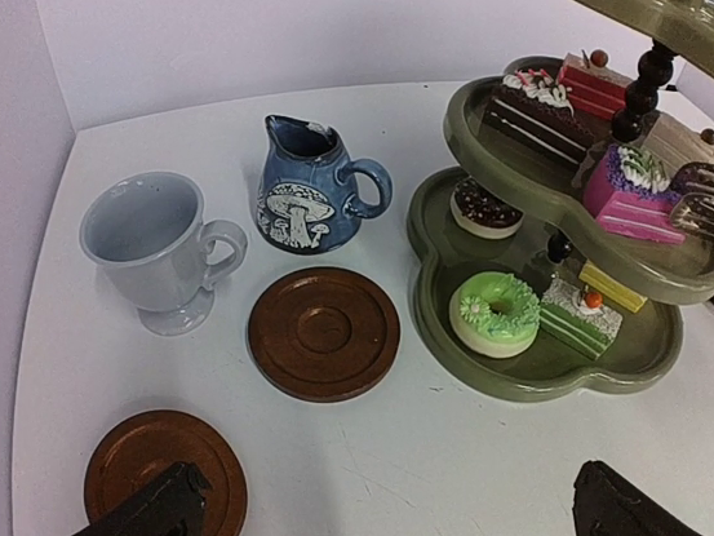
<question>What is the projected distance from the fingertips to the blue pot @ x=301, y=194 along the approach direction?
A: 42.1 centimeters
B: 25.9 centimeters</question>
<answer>B</answer>
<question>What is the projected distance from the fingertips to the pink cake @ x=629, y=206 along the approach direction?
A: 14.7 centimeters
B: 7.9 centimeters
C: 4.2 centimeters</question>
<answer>A</answer>
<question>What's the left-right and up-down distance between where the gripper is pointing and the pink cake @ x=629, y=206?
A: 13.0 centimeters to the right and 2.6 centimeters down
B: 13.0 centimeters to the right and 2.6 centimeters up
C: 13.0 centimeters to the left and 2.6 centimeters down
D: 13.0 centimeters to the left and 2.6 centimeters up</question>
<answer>B</answer>
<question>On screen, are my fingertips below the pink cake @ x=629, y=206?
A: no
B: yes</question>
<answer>B</answer>
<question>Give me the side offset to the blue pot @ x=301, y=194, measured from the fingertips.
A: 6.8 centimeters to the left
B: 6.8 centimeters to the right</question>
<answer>A</answer>
